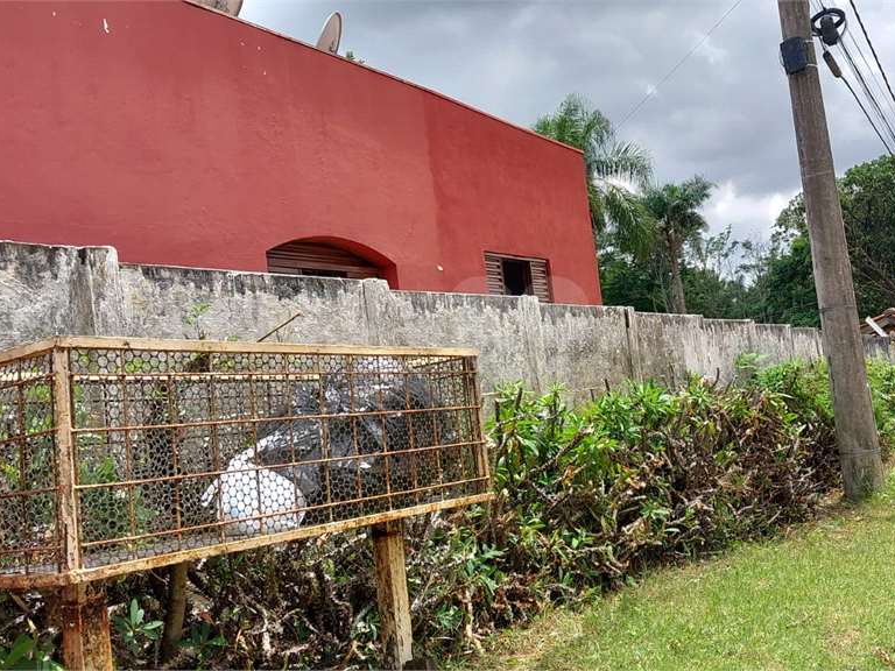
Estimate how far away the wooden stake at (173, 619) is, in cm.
280.3
